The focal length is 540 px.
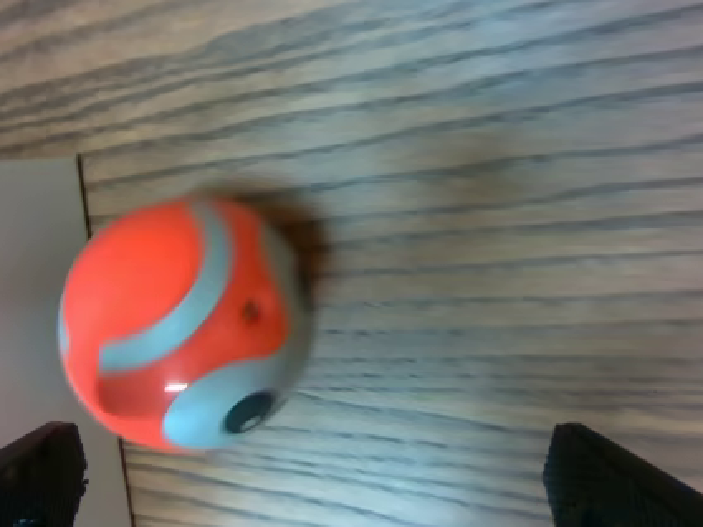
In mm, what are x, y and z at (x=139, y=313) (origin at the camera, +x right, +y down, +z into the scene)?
(-43, 10, 106)

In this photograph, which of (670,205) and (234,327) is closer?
(234,327)

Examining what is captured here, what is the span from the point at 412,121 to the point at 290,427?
9.6 centimetres

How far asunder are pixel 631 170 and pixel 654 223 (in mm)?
14

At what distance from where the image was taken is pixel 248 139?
0.476 feet

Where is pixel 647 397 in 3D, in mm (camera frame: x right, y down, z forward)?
(77, 35, 147)

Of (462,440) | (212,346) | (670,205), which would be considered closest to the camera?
(212,346)

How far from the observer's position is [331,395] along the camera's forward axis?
159 mm

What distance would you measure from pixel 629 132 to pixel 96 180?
143 mm

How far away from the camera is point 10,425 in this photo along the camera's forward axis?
0.121 metres

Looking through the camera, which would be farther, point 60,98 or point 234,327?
point 60,98

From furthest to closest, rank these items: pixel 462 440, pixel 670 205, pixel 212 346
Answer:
pixel 462 440 > pixel 670 205 > pixel 212 346

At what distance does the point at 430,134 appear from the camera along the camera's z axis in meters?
0.139

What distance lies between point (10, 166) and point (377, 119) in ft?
0.302

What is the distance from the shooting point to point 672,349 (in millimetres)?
143

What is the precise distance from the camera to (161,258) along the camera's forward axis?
10.9 cm

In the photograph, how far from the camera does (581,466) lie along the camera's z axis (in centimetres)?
8.6

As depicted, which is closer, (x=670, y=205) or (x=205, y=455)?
(x=670, y=205)

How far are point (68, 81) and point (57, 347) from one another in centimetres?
7.6

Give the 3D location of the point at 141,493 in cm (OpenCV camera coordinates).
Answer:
(-7.1, 7.8, 17.6)

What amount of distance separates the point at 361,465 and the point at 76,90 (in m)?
0.139

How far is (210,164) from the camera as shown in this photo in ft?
0.485

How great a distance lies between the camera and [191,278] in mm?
109
